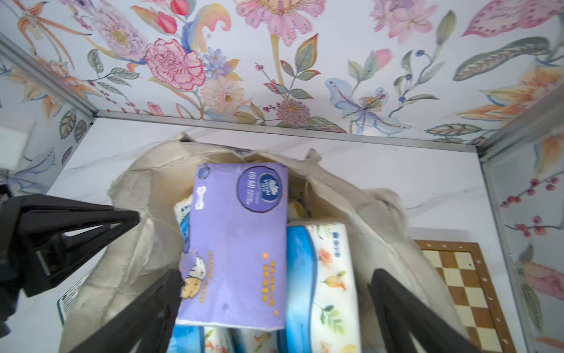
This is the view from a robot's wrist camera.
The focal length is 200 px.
If the robot picked up the lilac pack and set it down at the wooden chessboard seen at (457, 259), would the object move farther from the camera or closer to the camera?
Answer:
Farther
In image coordinates, is the lilac pack located right or left of the wooden chessboard seen at (457, 259)?
Answer:
Left
Taking the wooden chessboard seen at (457, 259) as the reference point, is the canvas bag seen at (155, 183) to the right or to the left in the picture?
Answer:
Left
Which way in the image, up or down, should the robot move the lilac pack to put it at the canvas bag seen at (155, 183)?
Answer:
Up
Where is the canvas bag seen at (155, 183) vertically in the frame compared to the wooden chessboard seen at (457, 259), up or down?
Answer:
Up
Does the canvas bag seen at (155, 183) lie closer to the camera than the wooden chessboard seen at (457, 259), or farther from it?
Answer:
Closer
